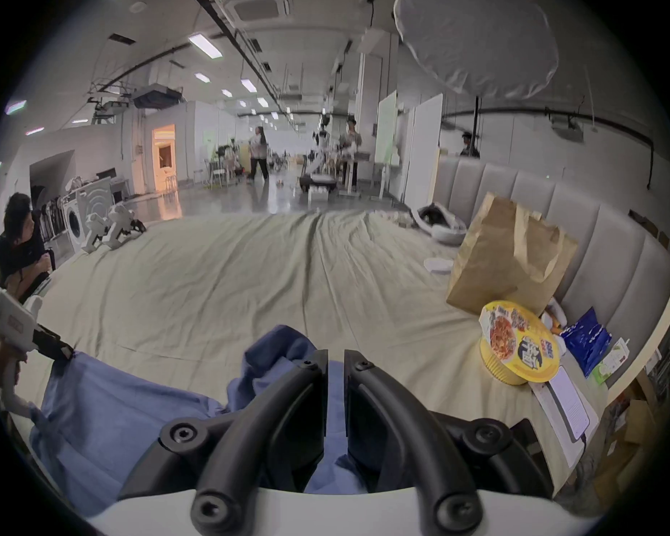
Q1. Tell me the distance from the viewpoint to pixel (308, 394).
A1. 7.3 centimeters

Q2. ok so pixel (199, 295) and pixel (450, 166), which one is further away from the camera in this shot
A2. Pixel (450, 166)

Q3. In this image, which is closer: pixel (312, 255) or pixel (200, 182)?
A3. Pixel (312, 255)

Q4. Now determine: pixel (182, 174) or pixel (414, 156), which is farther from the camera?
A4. Pixel (182, 174)

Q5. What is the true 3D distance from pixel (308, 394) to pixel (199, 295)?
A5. 39.4 centimeters

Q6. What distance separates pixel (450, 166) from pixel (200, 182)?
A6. 675.4 centimeters

